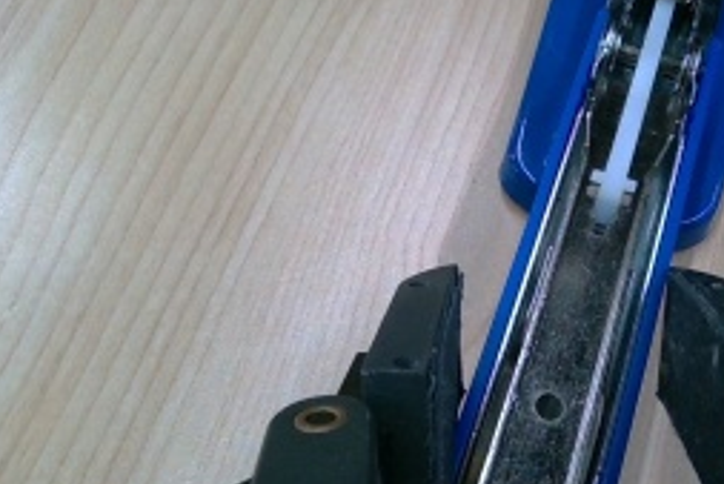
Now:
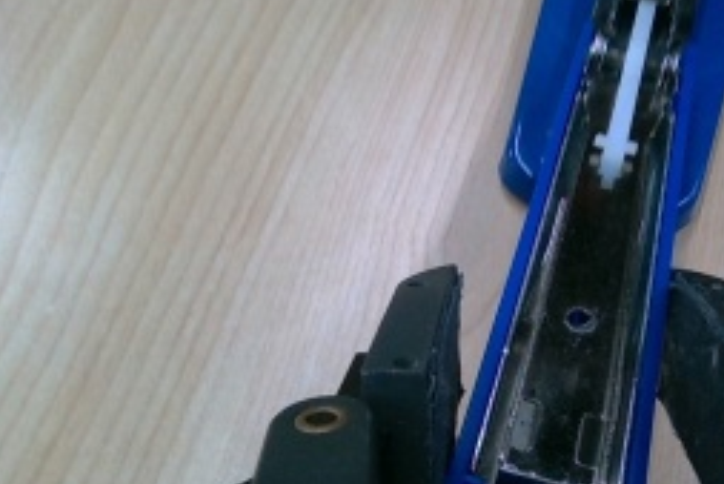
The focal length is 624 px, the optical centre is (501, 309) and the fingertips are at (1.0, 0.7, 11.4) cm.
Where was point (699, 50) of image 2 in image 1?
[723, 49]
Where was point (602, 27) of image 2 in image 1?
[617, 18]
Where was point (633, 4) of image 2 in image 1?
out of view
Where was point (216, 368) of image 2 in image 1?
[185, 384]
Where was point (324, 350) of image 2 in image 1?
[305, 368]
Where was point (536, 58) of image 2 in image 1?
[543, 56]
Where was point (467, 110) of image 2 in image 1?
[469, 106]
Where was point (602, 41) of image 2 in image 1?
[616, 35]
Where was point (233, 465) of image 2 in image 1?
out of view
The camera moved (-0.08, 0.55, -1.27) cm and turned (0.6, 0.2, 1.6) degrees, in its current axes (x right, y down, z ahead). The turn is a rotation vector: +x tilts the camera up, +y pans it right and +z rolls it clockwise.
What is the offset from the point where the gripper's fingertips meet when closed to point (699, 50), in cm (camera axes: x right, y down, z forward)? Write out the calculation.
Same point in image 1: (723, 49)
Lens distortion: small
With the camera's turn undone = (723, 49) rotated by (-0.6, -0.2, -1.6) degrees = (712, 51)
Shift in x = 712 − 699 = 13 px
Pixels from centre = 712 − 501 = 211 px
Depth = (focal length × move right − pixels from centre × move ahead) ÷ shift = (624 × (-0.08) − 211 × (-1.27)) ÷ 13 = (-49.92 − (-267.97)) ÷ 13 = 218.05 ÷ 13 = 16.8 cm
Right of the camera = (x − centre x) × depth ÷ focal length = (699 − 501) × 16.8 ÷ 624 = 5.3 cm
Down from the camera = (y − centre y) × depth ÷ focal length = (50 − 309) × 16.8 ÷ 624 = -7.0 cm
From the fingertips = (right, down, depth) − fingertips = (5.3, -7.0, 16.8) − (1.0, 0.7, 11.4) = (4.3, -7.7, 5.4) cm
Between the fingers? no
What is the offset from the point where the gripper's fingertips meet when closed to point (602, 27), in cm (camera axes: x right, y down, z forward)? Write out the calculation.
Same point in image 1: (617, 18)
Lens distortion: small
With the camera's turn undone = (617, 18) rotated by (-0.6, -0.2, -1.6) degrees = (606, 23)
Shift in x = 606 − 602 = 4 px, too small to triangulate
Depth ≈ 13.2 cm
Right of the camera = (x − centre x) × depth ÷ focal length = (602 − 501) × 13.2 ÷ 624 = 2.1 cm
Down from the camera = (y − centre y) × depth ÷ focal length = (27 − 309) × 13.2 ÷ 624 = -6.0 cm
From the fingertips = (right, down, depth) − fingertips = (2.1, -6.0, 13.2) − (1.0, 0.7, 11.4) = (1.1, -6.7, 1.8) cm
Between the fingers? no
